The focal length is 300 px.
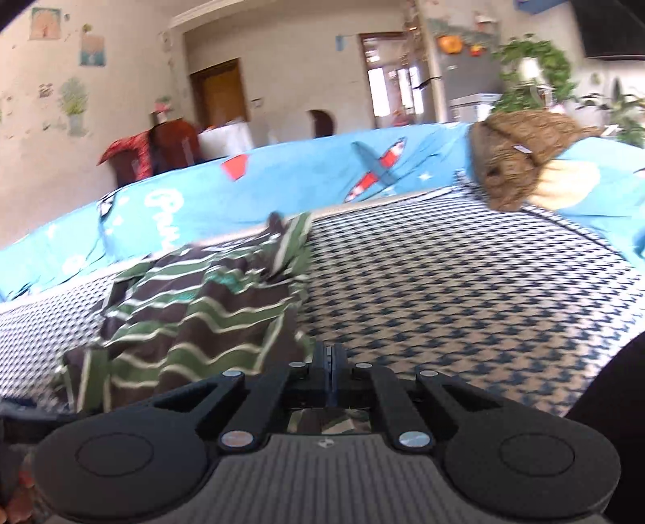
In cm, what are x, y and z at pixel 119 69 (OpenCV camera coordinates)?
(-169.0, -164.7, 169.3)

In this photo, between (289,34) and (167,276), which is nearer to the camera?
(167,276)

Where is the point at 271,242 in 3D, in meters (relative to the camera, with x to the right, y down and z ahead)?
(-0.080, -0.031, 0.471)

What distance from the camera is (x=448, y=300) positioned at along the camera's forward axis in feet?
0.938

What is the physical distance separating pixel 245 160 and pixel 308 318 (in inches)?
16.86

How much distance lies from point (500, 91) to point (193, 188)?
2.099 metres

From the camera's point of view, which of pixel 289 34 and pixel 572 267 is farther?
pixel 289 34

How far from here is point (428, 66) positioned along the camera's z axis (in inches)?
69.16

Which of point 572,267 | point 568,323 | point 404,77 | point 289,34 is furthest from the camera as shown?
point 404,77

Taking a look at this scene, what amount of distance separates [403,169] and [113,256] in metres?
0.689

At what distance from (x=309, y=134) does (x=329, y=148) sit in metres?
3.509

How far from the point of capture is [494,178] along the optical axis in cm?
46.9

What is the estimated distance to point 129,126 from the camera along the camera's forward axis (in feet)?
6.309

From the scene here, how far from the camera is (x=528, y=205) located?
0.473 meters

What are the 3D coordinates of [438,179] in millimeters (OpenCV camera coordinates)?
(273, -198, 659)

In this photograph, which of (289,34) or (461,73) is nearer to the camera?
(461,73)

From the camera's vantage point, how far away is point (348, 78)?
353.4cm

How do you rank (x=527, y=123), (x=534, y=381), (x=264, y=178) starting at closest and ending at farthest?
1. (x=534, y=381)
2. (x=527, y=123)
3. (x=264, y=178)

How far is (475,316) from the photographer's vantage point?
25.6 centimetres

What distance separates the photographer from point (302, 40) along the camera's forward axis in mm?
3309

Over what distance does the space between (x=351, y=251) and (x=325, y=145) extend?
304mm

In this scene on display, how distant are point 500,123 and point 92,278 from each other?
91.0cm

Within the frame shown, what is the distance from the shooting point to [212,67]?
3.531 meters
